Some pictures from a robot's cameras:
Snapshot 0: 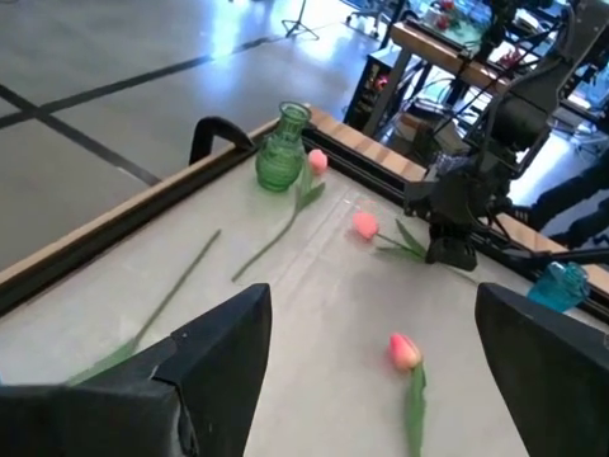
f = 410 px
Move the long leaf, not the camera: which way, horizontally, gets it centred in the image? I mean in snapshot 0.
left
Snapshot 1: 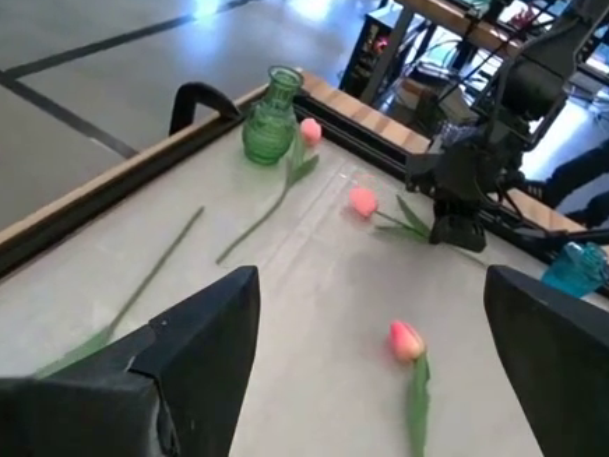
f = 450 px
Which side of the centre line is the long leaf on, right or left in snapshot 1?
right
